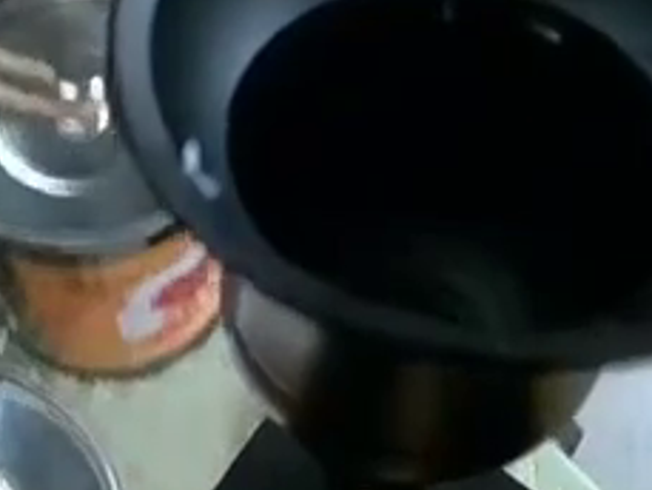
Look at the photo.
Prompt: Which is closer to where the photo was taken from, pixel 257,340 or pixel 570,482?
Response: pixel 257,340

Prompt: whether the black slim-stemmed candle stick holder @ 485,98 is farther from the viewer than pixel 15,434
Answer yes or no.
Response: no

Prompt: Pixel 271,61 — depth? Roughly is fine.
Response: 8 cm

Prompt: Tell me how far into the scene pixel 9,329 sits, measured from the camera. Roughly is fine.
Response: 27 cm

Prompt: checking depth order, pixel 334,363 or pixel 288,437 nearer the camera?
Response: pixel 334,363

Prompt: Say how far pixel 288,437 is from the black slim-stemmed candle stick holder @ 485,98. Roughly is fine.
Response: 4 cm

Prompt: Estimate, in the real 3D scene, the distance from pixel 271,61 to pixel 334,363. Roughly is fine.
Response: 3 cm

